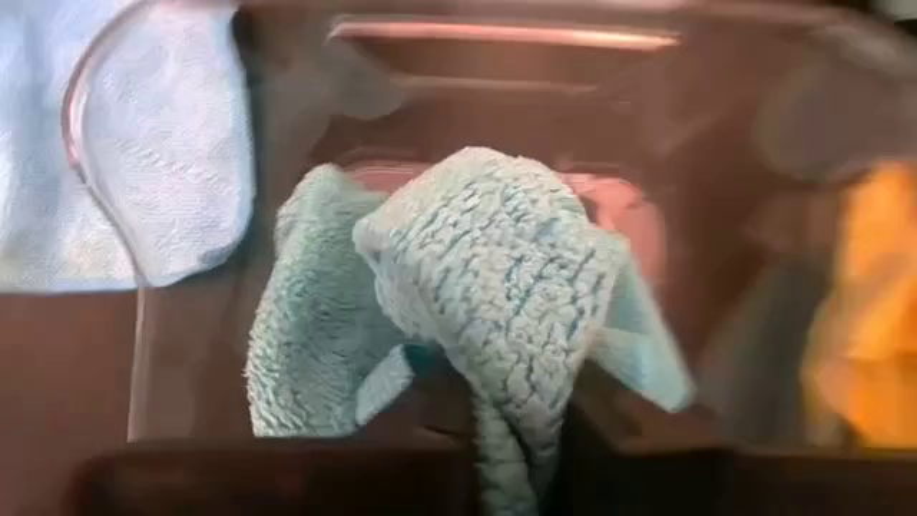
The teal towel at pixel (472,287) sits 3 cm from the gripper's fingertips.
